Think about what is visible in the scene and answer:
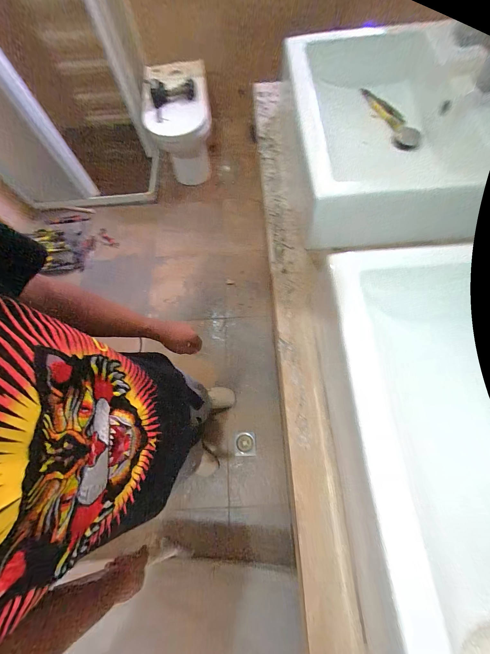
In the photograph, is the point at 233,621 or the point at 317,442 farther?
the point at 233,621

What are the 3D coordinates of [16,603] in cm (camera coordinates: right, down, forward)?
(-15.9, 19.3, 17.0)

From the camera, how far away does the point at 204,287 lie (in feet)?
5.18

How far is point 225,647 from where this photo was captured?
2.052 feet

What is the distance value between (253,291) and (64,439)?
4.459 feet

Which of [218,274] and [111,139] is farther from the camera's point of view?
[111,139]

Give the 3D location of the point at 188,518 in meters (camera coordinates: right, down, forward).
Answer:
(-0.264, 0.894, 1.139)

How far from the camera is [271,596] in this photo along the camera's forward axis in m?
0.78

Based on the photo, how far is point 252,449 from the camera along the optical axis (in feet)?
3.93

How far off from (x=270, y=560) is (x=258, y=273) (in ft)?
4.71

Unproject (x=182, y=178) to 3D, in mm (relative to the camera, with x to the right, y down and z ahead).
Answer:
(-588, -1385, 2278)

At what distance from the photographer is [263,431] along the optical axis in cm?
122.3

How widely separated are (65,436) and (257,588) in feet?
3.25

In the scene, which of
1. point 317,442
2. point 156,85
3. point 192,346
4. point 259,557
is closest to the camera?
point 317,442

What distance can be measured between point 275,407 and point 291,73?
1.30 m

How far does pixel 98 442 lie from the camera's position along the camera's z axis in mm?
255

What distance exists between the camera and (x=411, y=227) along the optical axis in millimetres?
629

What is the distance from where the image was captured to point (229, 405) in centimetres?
123.7

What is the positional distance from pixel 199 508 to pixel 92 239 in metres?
1.87

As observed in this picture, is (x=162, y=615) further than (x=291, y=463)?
Yes

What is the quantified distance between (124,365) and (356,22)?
1.11 metres

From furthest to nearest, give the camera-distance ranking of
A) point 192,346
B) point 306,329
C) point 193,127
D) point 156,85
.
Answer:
point 156,85
point 193,127
point 192,346
point 306,329

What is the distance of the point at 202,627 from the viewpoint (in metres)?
0.68
